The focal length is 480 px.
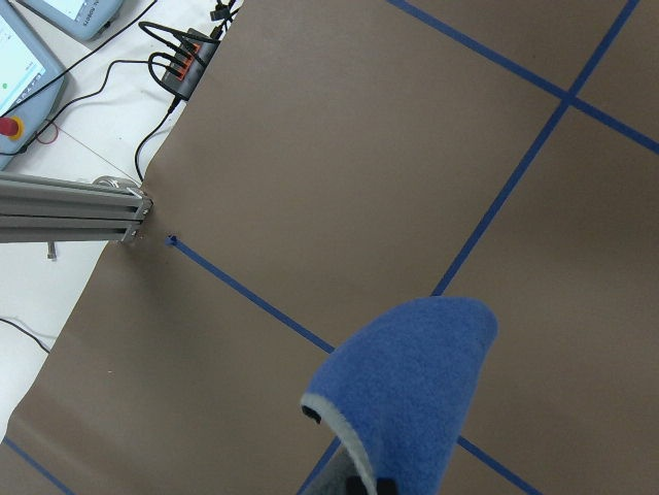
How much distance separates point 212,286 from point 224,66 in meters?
0.284

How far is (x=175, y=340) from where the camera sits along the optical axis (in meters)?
0.639

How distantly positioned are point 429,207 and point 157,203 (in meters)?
0.357

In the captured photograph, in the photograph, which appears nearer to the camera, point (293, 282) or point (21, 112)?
point (293, 282)

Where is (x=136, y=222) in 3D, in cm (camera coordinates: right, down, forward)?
(-25.4, -3.1, 62.3)

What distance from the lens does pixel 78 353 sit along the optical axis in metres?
0.670

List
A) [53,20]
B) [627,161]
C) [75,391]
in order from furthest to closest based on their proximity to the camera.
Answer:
[53,20]
[75,391]
[627,161]

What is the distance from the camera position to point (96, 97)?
76.7cm

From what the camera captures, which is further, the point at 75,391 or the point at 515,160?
the point at 75,391

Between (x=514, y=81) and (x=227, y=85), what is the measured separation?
0.349 m

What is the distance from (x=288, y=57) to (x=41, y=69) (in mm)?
440

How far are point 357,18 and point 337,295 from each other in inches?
13.29

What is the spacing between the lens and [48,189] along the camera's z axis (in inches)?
18.41

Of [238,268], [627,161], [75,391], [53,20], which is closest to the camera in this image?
[627,161]

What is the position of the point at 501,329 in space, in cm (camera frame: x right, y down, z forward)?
(19.8, 9.6, 55.1)

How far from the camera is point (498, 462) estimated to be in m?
0.555

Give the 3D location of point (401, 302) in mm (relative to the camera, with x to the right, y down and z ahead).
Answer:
(85, 68, 573)

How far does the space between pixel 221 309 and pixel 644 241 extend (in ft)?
1.648

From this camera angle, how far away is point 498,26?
0.541 metres

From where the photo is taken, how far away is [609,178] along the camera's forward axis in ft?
1.712

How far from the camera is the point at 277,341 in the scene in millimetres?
608

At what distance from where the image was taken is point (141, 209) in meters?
0.620

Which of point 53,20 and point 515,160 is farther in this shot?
point 53,20
